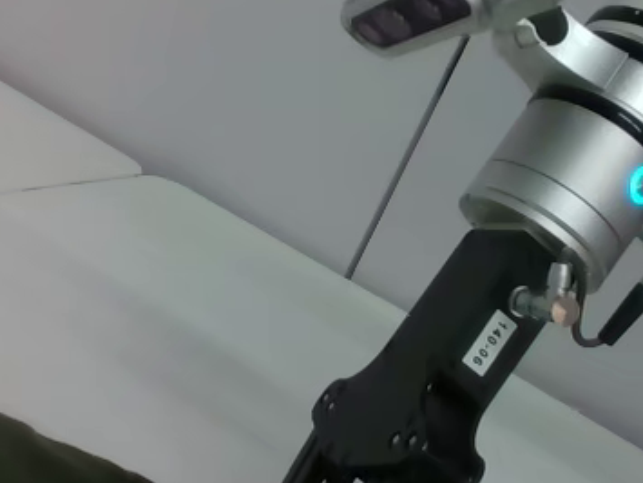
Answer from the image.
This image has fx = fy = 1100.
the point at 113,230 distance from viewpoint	73.2 centimetres
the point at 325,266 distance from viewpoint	86.0 centimetres
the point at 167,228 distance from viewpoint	78.3 centimetres
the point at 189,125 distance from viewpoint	89.4 centimetres
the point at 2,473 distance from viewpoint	39.6 centimetres
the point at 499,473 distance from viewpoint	63.9 centimetres
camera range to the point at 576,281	36.1 centimetres
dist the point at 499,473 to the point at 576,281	30.5 centimetres
